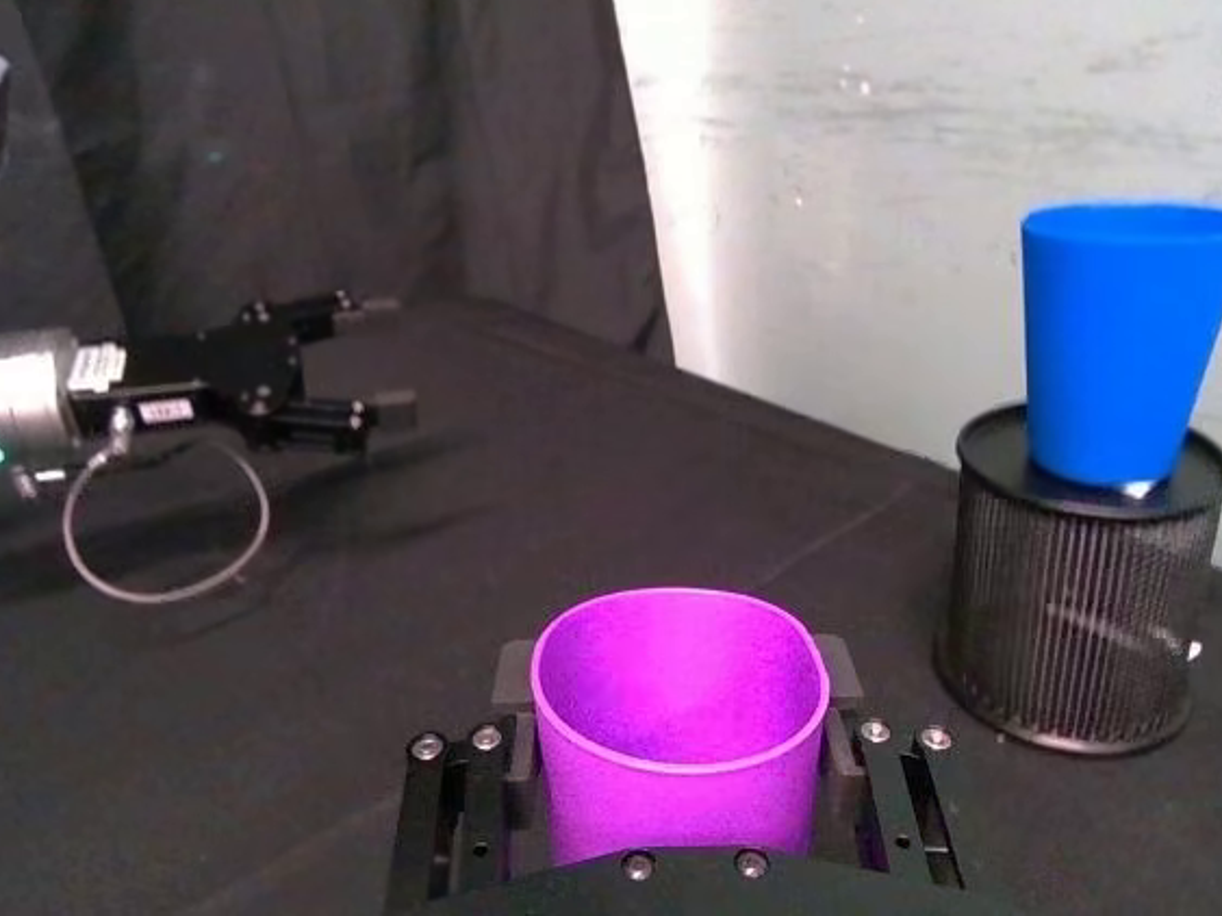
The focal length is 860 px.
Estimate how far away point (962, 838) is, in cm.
12.3
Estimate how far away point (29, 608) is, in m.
0.435
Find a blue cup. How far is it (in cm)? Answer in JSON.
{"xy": [1125, 281], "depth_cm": 24.3}
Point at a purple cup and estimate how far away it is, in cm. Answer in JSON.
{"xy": [682, 700], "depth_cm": 17.1}
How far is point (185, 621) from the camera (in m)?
0.411
